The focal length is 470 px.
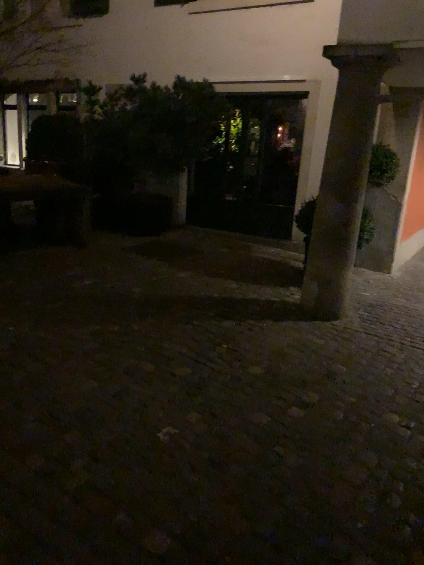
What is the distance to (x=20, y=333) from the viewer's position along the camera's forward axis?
3.26 meters

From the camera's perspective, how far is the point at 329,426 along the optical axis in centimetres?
256

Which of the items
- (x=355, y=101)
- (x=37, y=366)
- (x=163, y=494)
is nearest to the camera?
(x=163, y=494)

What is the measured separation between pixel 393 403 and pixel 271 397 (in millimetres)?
745

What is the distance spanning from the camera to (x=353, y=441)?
245cm

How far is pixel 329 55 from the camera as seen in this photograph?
12.1 ft

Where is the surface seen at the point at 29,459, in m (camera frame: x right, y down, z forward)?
(-0.81, 0.81, 2.09)

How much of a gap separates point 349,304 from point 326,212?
1.03m

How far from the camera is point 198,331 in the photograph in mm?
3615

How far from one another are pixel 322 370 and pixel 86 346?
1.61 meters

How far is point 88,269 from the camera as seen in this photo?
15.8 feet

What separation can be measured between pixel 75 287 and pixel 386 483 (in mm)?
3075

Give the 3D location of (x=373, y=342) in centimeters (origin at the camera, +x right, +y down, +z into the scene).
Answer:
(130, 53, 375)

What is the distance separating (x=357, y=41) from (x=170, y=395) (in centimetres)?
305

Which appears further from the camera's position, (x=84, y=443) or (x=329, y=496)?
(x=84, y=443)

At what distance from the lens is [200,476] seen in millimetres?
2084

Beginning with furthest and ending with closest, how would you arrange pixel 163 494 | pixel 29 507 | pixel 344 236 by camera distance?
pixel 344 236 → pixel 163 494 → pixel 29 507

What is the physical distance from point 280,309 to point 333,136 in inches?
60.5

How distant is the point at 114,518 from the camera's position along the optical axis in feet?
5.98

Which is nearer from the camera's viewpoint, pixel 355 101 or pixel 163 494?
pixel 163 494

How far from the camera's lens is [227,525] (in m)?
1.83

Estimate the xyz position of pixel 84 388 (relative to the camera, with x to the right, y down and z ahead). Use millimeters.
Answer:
(-726, 640, 2670)

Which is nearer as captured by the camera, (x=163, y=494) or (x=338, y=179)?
(x=163, y=494)
